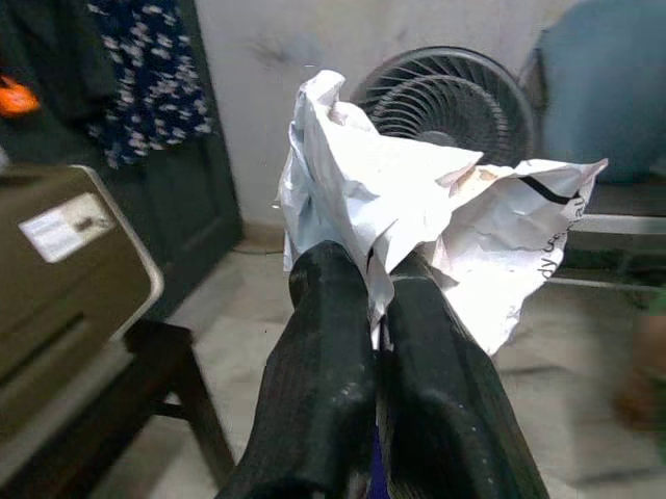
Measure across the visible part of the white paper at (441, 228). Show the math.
Real size ~ 7.3 cm
Opposite edges: (282, 176), (556, 266)
Size in pixels = sqrt((556 - 282)**2 + (266 - 176)**2) = 288 px
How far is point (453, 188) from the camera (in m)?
0.090
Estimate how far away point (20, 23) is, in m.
0.868
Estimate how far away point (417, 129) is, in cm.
56.1
